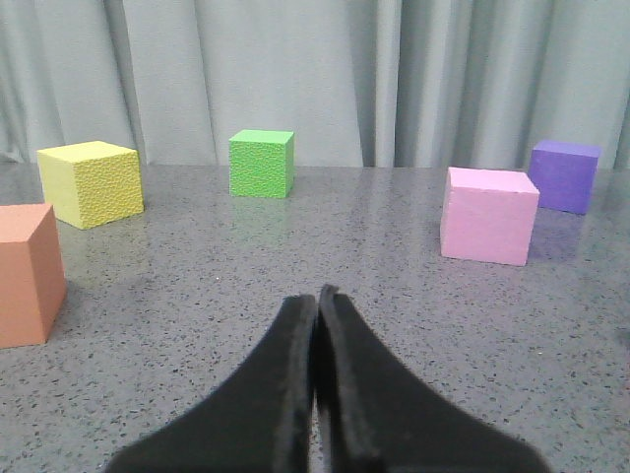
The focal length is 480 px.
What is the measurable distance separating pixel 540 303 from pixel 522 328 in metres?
0.040

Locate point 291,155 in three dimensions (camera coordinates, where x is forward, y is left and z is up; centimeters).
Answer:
(53.8, 2.7, 6.6)

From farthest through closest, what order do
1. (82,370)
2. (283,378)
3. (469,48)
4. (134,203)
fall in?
(469,48) > (134,203) > (82,370) > (283,378)

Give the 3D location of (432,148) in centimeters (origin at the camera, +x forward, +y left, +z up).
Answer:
(66.4, -16.0, 9.1)

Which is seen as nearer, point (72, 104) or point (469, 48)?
point (72, 104)

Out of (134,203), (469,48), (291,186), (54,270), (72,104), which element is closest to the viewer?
(54,270)

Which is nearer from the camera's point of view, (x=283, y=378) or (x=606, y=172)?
(x=283, y=378)

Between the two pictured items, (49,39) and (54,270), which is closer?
(54,270)

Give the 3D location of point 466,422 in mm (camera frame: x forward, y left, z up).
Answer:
(66, -20, -28)

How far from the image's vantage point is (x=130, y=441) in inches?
8.07

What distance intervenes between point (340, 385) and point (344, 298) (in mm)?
39

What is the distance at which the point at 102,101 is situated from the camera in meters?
0.602

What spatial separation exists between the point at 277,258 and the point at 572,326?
205mm

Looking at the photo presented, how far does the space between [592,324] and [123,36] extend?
574 mm

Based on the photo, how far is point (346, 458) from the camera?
0.067m

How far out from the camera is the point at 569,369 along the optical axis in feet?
0.849

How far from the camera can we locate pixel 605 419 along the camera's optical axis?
0.225 metres

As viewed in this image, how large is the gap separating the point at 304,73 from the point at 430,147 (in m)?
0.199

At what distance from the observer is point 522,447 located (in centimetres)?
6.0

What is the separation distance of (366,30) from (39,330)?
0.506 metres

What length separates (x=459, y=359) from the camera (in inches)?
10.40

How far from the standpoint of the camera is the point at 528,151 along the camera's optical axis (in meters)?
0.697

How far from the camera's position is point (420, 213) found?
1.585 feet
